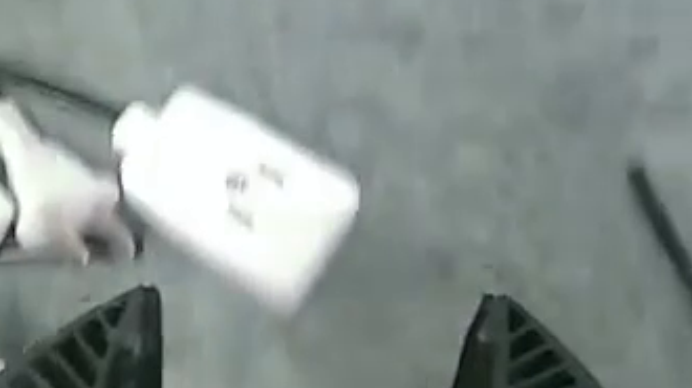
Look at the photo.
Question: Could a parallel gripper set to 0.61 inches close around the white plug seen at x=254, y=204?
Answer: no

